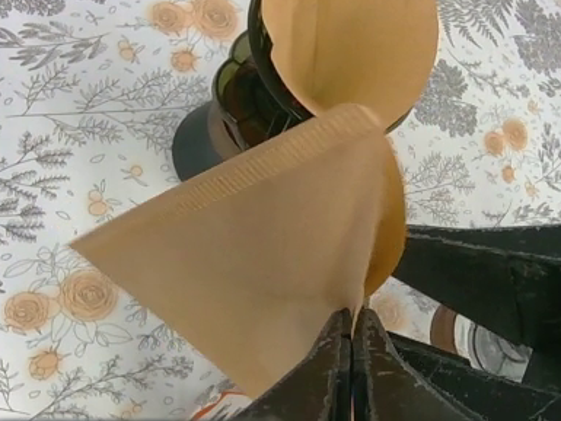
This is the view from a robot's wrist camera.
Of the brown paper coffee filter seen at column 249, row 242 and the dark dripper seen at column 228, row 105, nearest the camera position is the brown paper coffee filter.
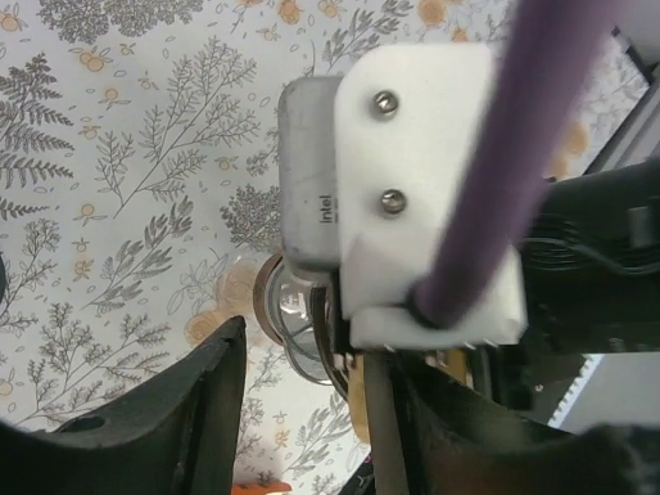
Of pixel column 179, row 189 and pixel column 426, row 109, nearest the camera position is pixel column 426, row 109.
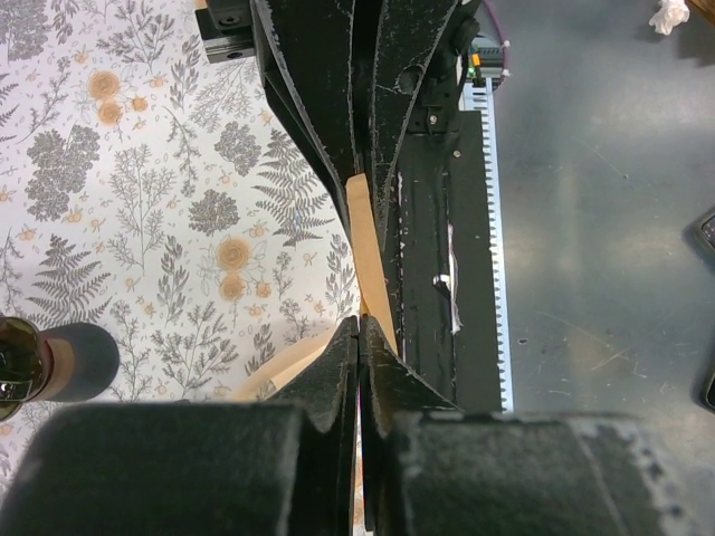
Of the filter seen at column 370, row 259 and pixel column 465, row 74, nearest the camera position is the filter seen at column 370, row 259.
